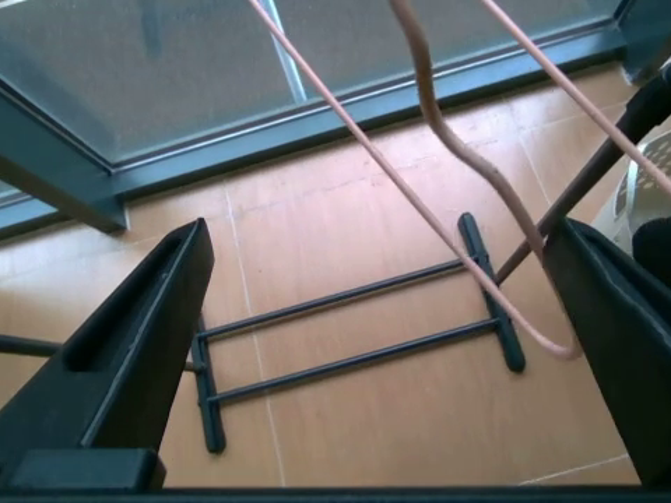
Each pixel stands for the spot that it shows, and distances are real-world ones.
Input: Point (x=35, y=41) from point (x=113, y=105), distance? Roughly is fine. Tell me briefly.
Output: They're about 204 mm apart.
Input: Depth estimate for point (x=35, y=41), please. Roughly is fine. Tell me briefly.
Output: That's 859 mm.
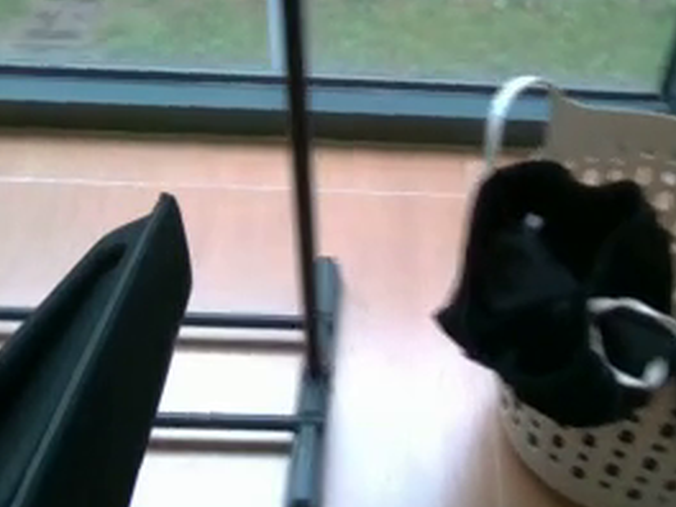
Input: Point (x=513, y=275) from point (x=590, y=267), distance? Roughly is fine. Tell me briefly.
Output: They're about 77 mm apart.
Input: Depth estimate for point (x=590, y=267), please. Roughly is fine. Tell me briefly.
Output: That's 729 mm.
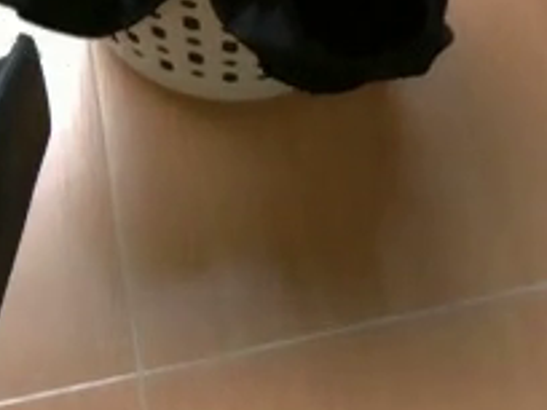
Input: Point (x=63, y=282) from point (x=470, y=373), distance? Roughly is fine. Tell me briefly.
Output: They're about 369 mm apart.
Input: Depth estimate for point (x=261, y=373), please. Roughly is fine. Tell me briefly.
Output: That's 767 mm.
